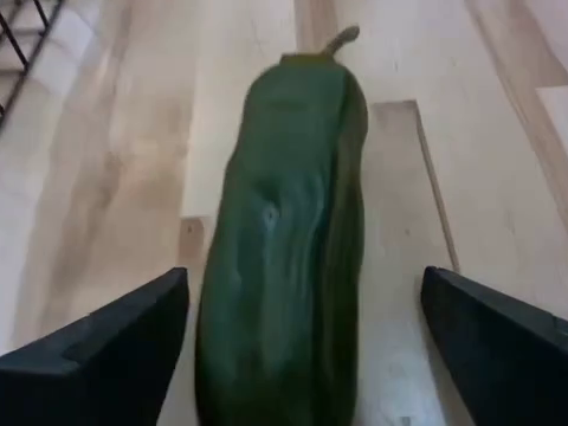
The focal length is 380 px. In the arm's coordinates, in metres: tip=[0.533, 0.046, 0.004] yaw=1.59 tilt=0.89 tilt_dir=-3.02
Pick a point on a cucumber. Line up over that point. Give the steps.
Cucumber: pixel (282, 237)
Spot straight below the gripper: (308, 283)
Error right in the image ~ -0.005 m
Error up in the image ~ 0.001 m
Image right, in the arm's axes = (cos(yaw), sin(yaw)) = (cos(1.59), sin(1.59)) = (-0.019, 1.000)
Image up, in the arm's axes = (-sin(yaw), cos(yaw)) = (-1.000, -0.019)
Move = error right * image right + error up * image up = -0.005 * (-0.019, 1.000) + 0.001 * (-1.000, -0.019) = (-0.001, -0.005) m
Goal = tip + move = (0.533, 0.046) + (-0.001, -0.005) = (0.532, 0.041) m
Distance to move = sqrt((-0.001)**2 + (-0.005)**2) = 0.005 m
Already lined up (within 0.02 m)? 0.005 < 0.02, so yes
